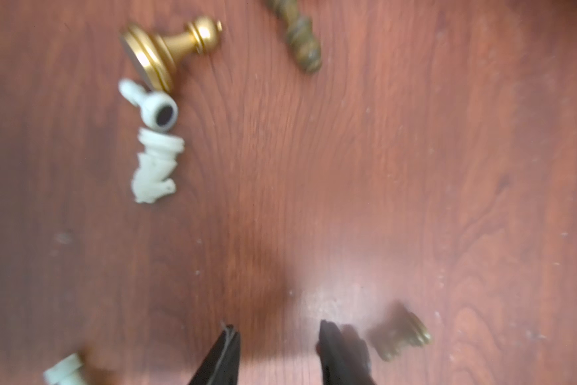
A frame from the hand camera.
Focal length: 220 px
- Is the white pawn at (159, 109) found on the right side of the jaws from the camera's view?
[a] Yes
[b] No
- [b] No
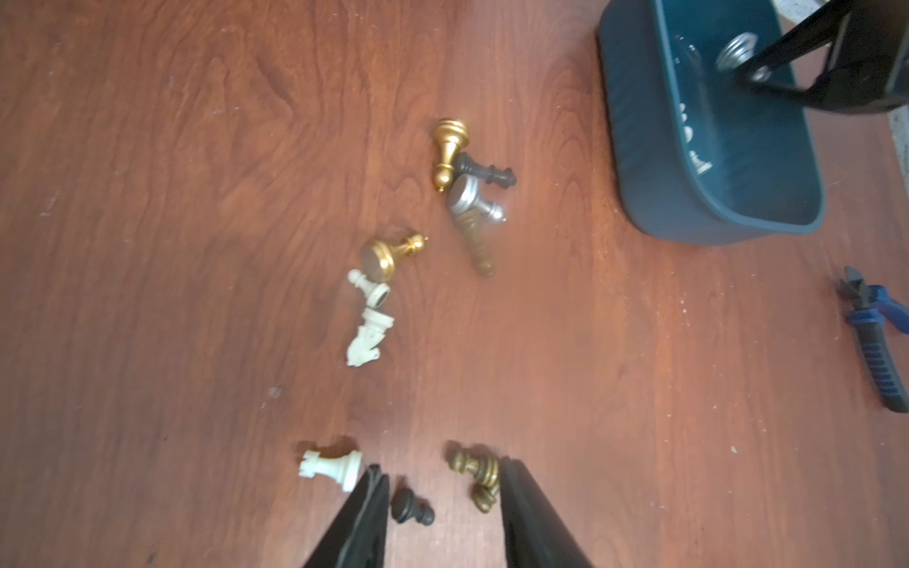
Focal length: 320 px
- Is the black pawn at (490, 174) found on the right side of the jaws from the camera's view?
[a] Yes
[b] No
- [a] Yes
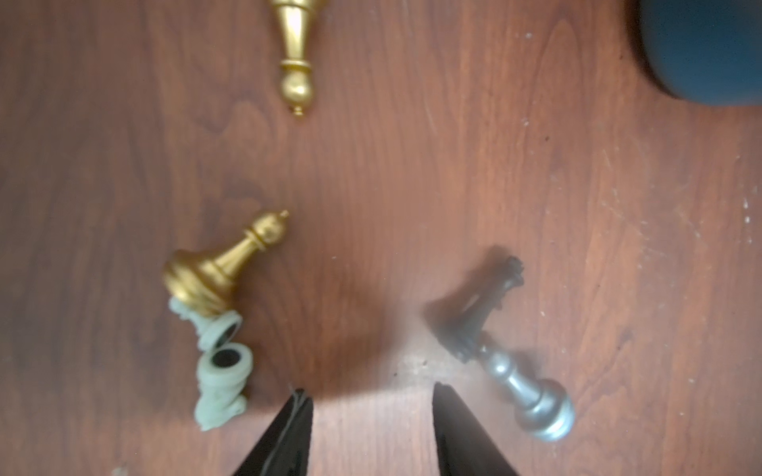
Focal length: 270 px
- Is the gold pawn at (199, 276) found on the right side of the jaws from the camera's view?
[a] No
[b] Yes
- [a] No
